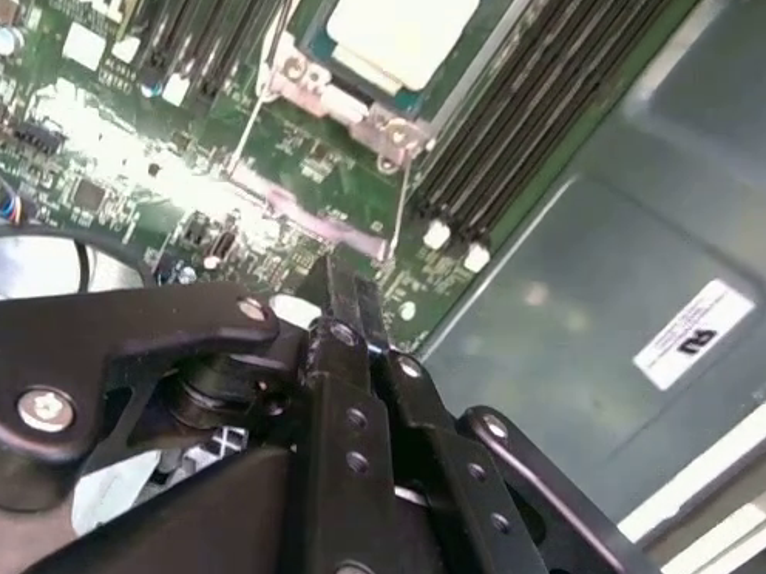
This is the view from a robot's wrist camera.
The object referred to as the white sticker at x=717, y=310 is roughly 3.1 centimeters long.
